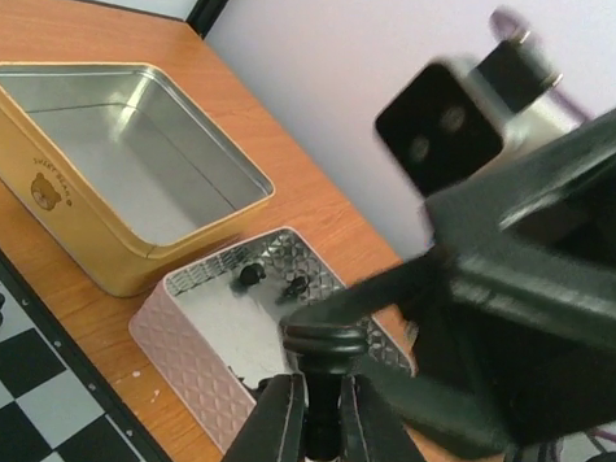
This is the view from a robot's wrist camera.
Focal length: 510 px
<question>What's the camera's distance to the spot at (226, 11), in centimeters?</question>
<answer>81.4</answer>
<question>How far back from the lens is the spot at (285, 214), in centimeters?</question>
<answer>57.2</answer>
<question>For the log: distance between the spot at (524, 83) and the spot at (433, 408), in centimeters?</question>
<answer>10.8</answer>
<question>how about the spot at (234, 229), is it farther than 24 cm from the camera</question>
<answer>yes</answer>
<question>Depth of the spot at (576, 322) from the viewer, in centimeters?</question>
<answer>9.1</answer>
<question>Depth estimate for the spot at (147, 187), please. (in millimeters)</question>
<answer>454</answer>
